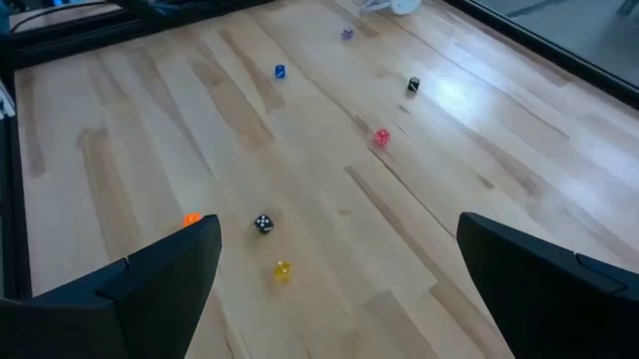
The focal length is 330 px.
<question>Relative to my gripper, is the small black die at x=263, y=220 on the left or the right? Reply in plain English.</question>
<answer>The small black die at x=263, y=220? left.</answer>
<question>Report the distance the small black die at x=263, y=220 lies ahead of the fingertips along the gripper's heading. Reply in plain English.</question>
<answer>190 mm.</answer>
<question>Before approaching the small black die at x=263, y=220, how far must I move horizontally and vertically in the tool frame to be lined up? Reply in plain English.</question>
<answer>You'd move 65 mm left and 97 mm down.</answer>
